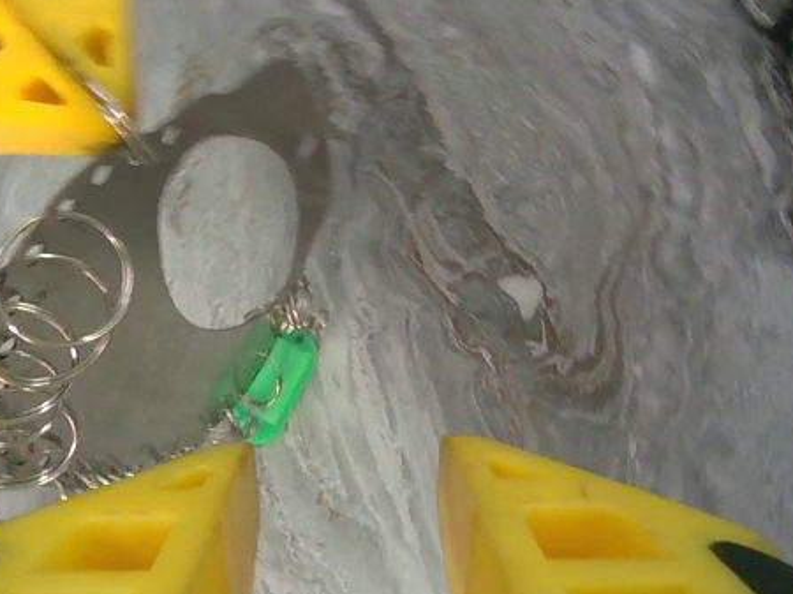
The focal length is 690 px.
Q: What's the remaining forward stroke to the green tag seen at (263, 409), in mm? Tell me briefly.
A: That'd be 144 millimetres.
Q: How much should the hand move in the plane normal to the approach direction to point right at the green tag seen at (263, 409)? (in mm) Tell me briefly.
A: Shift 32 millimetres left and 115 millimetres down.
